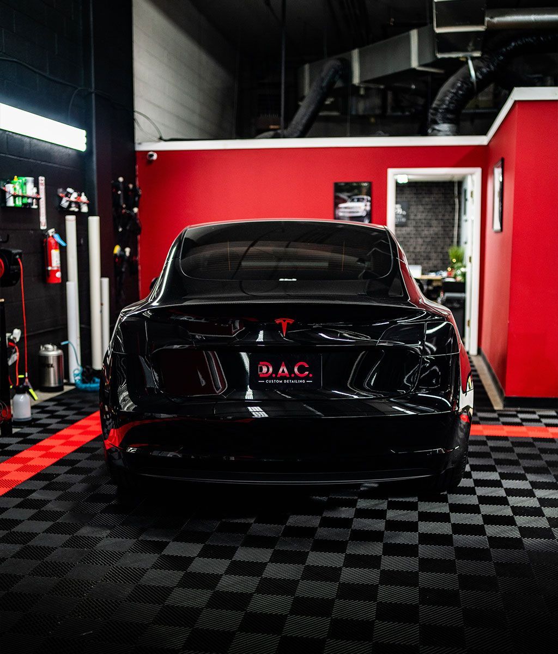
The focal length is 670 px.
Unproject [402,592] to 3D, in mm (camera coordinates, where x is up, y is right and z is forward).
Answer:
(-880, 411, 2232)

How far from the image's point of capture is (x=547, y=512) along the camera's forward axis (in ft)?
9.73

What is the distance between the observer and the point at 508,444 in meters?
4.12

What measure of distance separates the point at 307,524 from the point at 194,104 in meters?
8.63

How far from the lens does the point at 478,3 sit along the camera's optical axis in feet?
20.5

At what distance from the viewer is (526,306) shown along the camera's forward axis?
5156 mm

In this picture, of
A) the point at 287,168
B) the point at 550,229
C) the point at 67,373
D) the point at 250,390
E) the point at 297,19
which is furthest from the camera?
the point at 297,19

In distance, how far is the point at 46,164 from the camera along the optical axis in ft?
19.2

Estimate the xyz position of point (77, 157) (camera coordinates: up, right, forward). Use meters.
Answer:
(1.63, -1.95, 6.48)

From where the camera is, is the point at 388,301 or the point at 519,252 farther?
the point at 519,252

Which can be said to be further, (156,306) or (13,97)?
(13,97)

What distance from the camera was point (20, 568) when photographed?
242 cm

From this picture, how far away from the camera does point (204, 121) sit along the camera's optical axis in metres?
10.9

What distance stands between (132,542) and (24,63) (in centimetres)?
435

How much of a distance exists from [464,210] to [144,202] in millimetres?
7309

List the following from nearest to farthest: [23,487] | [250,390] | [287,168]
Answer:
[250,390] → [23,487] → [287,168]

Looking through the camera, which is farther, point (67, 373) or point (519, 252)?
point (67, 373)

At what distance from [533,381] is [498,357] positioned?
724 millimetres

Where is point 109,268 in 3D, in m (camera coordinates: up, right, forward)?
(0.63, -1.81, 7.18)

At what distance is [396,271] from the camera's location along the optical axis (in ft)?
9.57

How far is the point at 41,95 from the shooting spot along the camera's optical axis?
228 inches

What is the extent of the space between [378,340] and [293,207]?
602 centimetres

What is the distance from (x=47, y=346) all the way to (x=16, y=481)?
2479 mm
